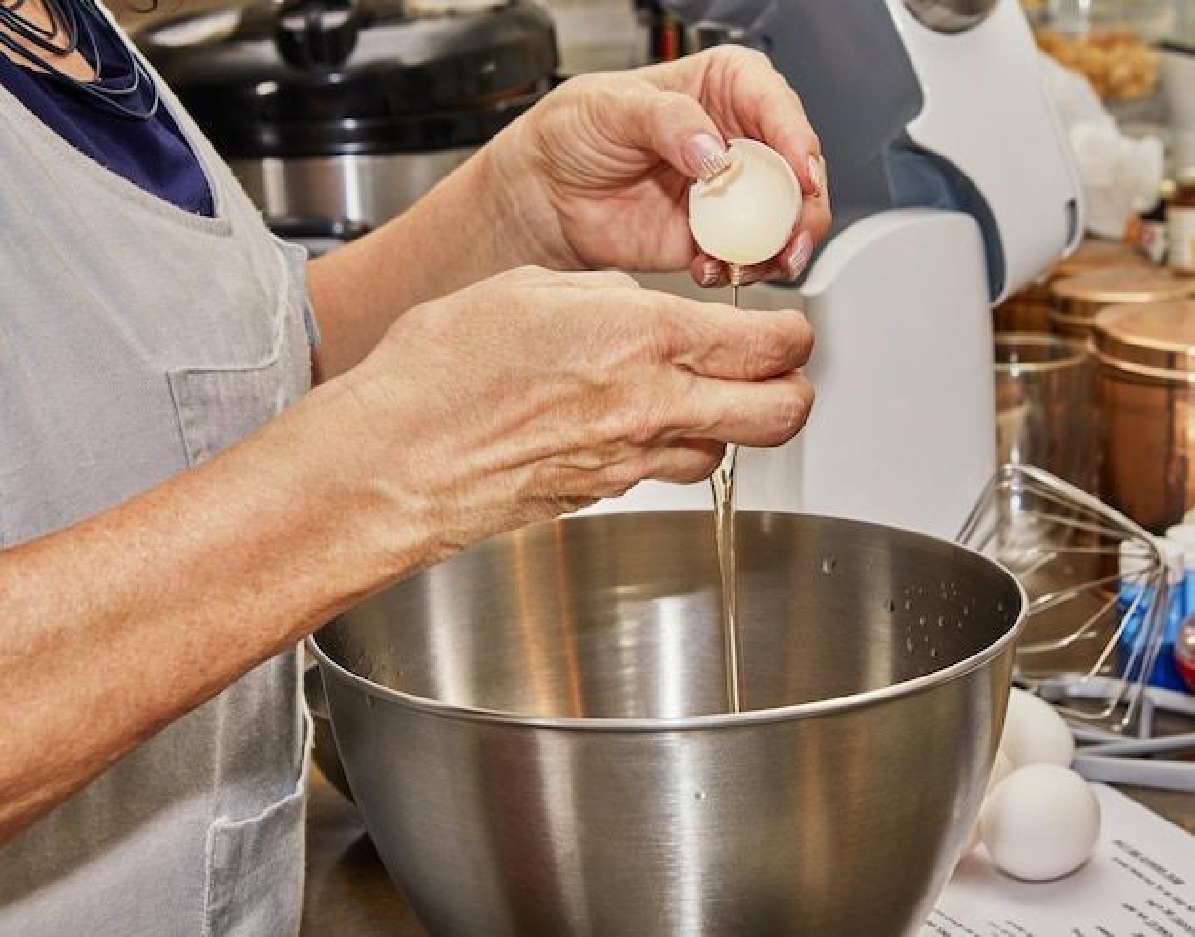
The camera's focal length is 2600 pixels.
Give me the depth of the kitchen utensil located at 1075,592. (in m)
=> 1.232 metres
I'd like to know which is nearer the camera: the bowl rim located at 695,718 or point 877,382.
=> the bowl rim located at 695,718
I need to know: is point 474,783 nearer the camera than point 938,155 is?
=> yes
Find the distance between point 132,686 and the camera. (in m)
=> 0.828 metres
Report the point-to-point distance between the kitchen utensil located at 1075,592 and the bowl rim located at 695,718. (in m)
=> 0.471 metres
